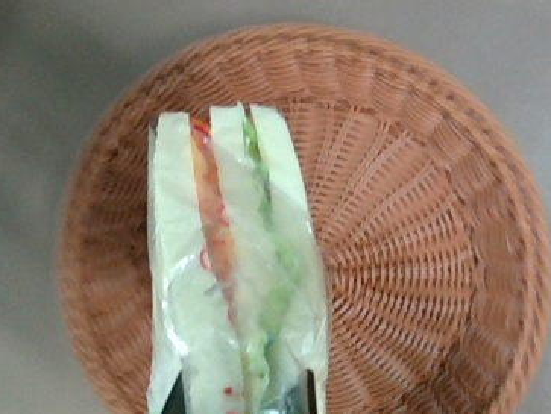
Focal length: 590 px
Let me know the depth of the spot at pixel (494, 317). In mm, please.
344 millimetres
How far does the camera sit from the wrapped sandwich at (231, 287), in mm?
145 millimetres
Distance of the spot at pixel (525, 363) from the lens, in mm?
322 millimetres
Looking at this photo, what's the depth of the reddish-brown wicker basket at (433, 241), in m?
0.360 metres
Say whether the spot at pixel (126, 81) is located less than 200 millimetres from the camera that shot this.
no
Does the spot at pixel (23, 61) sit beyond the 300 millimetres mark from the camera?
yes
